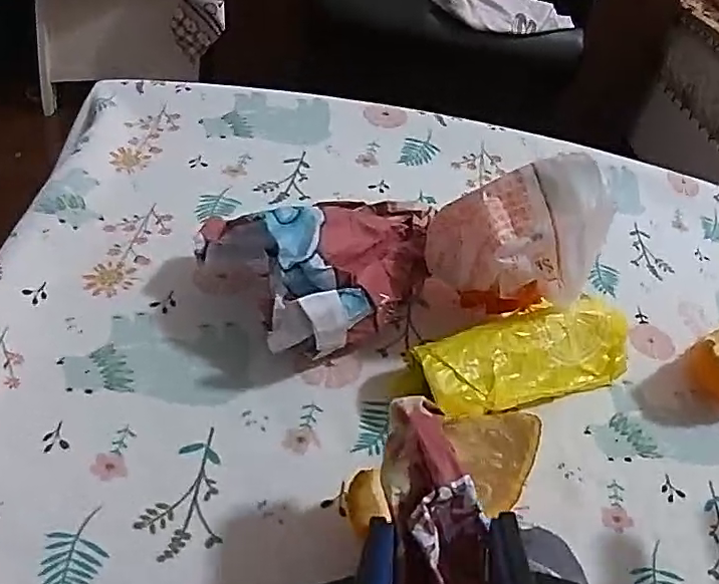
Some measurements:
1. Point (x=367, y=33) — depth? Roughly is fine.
110 cm.
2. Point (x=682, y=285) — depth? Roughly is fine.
28 cm.
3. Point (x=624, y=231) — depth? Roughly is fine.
30 cm.
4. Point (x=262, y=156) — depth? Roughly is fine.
30 cm.
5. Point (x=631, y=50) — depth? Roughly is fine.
114 cm.
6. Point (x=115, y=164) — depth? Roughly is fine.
28 cm.
